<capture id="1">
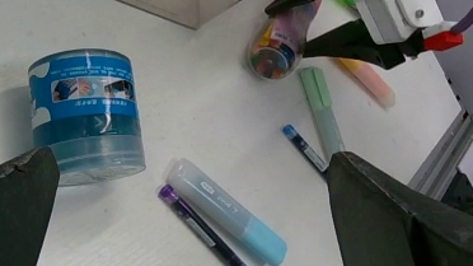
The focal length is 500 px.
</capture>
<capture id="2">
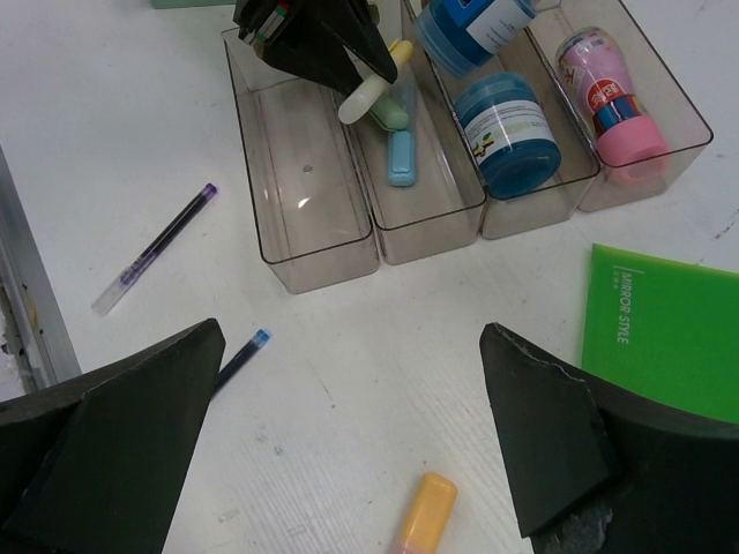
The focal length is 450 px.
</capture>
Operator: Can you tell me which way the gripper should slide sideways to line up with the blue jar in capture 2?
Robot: Right.
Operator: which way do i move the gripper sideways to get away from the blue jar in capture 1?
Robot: Right.
